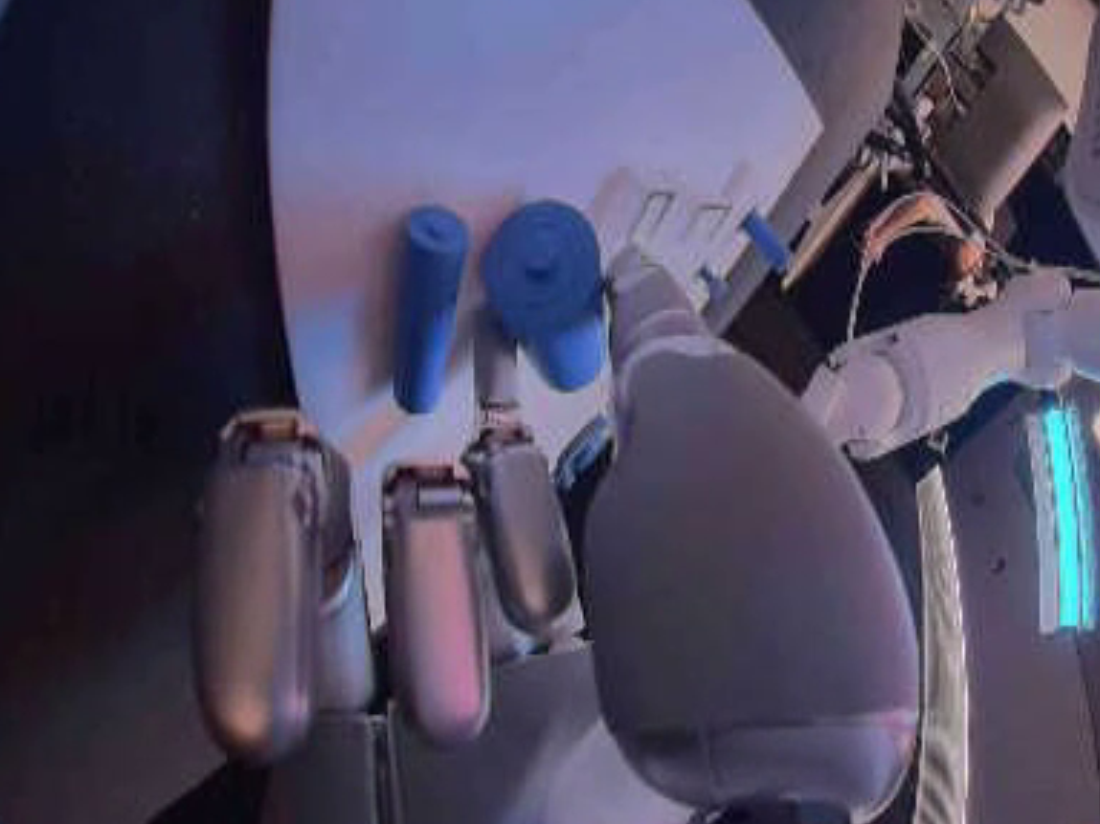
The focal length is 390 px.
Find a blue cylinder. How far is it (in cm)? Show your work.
Pixel: (432, 305)
Opposite edges: (413, 414), (439, 207)
Apparent size = sqrt((439 - 413)^2 + (414 - 207)^2) = 209 px
Actual size ≈ 4.8 cm
Distance from the camera = focal length * actual size / apparent size = 390 * 4.8 / 209 = 9.0 cm
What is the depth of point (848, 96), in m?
0.266
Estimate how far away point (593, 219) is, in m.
0.135
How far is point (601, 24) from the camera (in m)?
0.078
